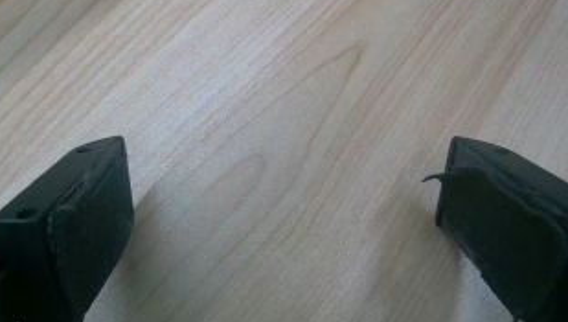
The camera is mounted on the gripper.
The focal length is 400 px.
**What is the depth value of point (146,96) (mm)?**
It's about 115 mm away.

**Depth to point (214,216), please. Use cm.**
It's roughly 10 cm from the lens.

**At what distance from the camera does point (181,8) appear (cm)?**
Maybe 13 cm.

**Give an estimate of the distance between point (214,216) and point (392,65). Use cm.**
Looks like 7 cm.

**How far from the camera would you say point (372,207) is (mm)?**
Depth: 106 mm.

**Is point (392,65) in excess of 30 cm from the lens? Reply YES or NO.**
NO.

